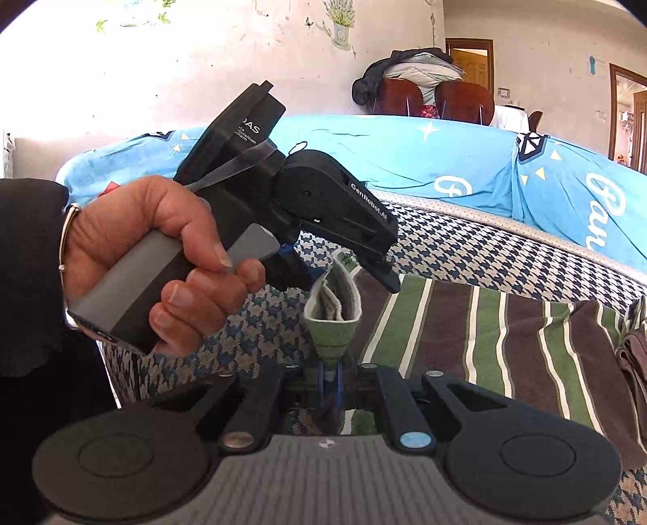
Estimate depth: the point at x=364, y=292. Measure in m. 0.297 m
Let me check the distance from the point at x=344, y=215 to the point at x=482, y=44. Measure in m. 4.698 m
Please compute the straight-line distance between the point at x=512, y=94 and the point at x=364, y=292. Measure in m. 4.354 m
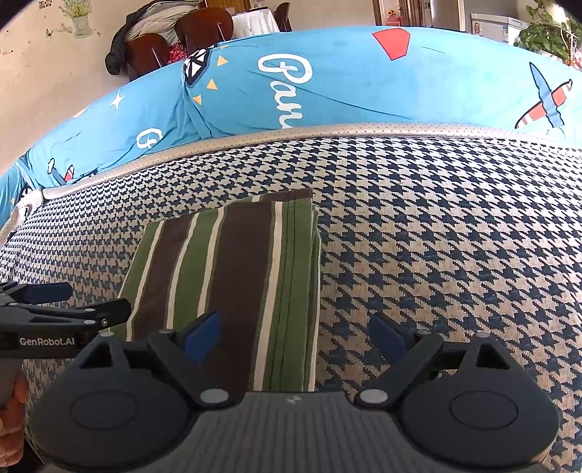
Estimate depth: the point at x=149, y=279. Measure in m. 0.211 m
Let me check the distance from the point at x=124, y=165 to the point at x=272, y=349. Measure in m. 0.525 m
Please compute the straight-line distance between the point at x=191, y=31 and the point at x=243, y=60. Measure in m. 1.373 m
